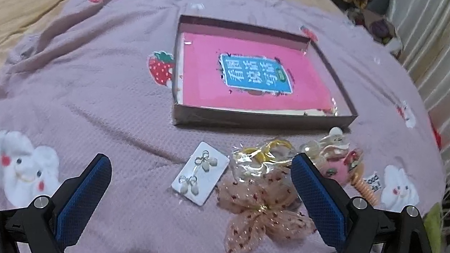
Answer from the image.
Q: Could you tell me the width of the earring card?
A: The earring card is roughly 4 centimetres across.
Q: Measure the earring card at (200, 178) to the tray at (258, 115), straight line.
A: The Euclidean distance from the earring card to the tray measures 10 centimetres.
